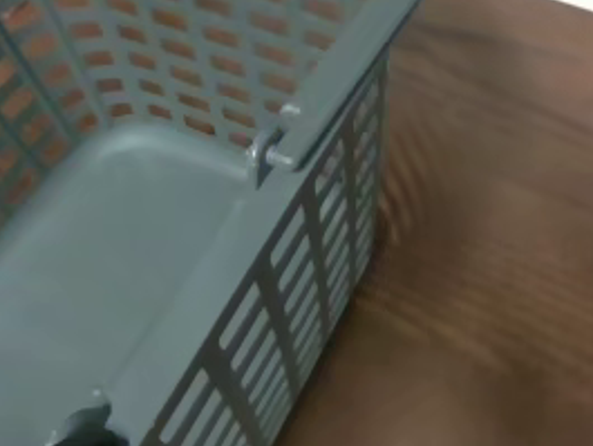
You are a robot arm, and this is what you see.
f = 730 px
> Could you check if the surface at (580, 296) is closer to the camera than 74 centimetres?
Yes.
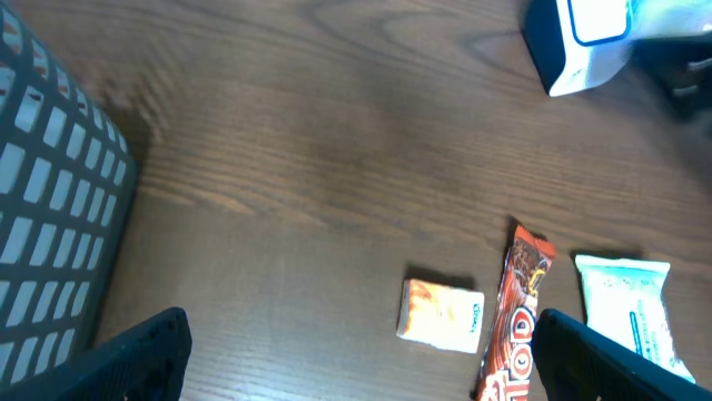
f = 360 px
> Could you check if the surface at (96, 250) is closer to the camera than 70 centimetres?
Yes.
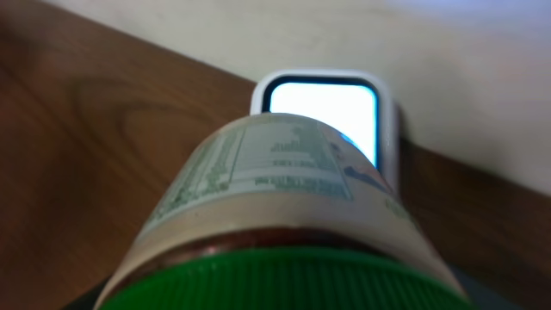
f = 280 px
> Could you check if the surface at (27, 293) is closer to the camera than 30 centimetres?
Yes.
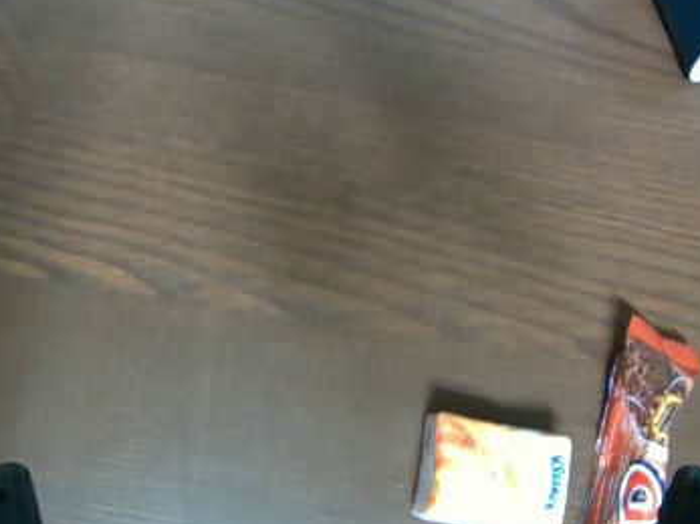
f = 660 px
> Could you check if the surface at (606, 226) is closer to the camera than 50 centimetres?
Yes.
